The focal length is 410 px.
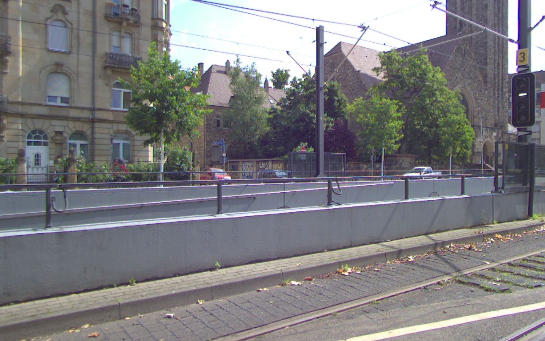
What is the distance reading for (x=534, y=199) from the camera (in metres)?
10.8

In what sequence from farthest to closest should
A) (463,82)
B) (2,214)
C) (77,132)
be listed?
(463,82), (77,132), (2,214)

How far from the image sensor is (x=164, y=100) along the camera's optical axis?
20857 millimetres

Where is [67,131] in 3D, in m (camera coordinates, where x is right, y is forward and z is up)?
(-14.43, 28.78, 2.63)

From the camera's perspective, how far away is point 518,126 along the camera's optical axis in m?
10.5

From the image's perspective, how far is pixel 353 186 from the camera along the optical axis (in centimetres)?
1824

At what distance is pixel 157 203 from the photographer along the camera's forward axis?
13.0 m

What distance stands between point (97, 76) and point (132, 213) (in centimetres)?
2052

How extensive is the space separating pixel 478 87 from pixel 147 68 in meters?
56.5

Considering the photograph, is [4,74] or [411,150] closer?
[4,74]

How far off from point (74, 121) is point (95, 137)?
1691mm

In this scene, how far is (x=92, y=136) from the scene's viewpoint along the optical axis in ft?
96.6

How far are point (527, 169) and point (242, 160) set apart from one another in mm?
38201

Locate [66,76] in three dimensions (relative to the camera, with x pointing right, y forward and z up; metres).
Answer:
(-14.47, 28.60, 6.38)

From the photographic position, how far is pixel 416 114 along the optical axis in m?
45.0

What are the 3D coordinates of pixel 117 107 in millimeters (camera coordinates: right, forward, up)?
(-11533, 30289, 4491)

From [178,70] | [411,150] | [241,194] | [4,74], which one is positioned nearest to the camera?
[241,194]

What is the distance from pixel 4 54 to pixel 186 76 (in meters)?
13.2

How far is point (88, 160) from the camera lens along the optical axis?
29448 mm

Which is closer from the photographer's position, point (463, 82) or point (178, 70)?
point (178, 70)

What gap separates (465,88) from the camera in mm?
60779

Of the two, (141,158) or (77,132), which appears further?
(141,158)

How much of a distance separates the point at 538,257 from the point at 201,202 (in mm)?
9856
